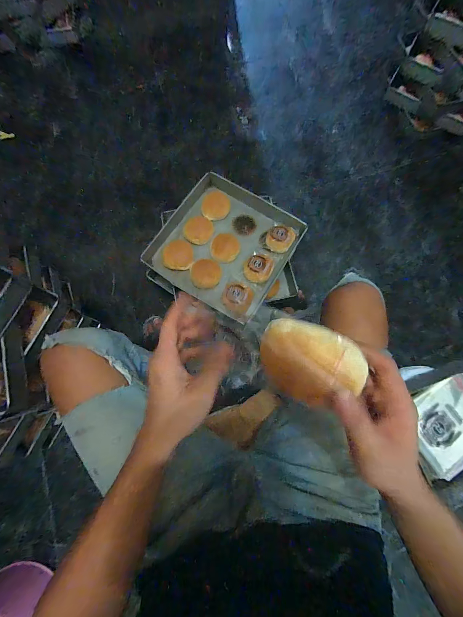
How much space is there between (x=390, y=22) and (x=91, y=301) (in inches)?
63.24

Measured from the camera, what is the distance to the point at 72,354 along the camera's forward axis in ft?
1.587

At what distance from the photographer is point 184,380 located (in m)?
0.286

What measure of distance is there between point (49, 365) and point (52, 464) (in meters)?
0.656

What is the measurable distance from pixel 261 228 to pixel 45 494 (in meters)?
1.166

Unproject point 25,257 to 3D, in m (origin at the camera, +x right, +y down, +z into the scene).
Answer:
(-0.501, -0.125, 0.657)

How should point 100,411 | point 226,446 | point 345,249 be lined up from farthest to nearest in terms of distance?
point 345,249 > point 226,446 > point 100,411

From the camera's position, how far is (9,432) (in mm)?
611

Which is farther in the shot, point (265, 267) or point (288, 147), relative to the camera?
point (288, 147)

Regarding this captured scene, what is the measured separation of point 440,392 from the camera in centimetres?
58.0

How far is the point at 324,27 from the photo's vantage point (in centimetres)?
119.9

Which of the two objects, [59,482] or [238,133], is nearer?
[59,482]

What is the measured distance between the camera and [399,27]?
42.48 inches

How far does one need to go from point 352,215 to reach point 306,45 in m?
0.847

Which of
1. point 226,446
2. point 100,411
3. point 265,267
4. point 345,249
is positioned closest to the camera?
point 100,411

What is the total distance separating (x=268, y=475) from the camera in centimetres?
44.7

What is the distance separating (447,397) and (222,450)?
492mm

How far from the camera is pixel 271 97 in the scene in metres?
1.213

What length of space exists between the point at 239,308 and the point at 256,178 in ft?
2.399

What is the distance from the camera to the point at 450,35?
3.296 feet

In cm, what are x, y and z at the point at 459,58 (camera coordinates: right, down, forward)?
(84.9, -93.2, 100.5)

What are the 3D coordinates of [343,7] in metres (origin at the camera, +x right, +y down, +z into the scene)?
(0.475, -1.278, 1.145)

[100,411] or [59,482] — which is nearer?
[100,411]
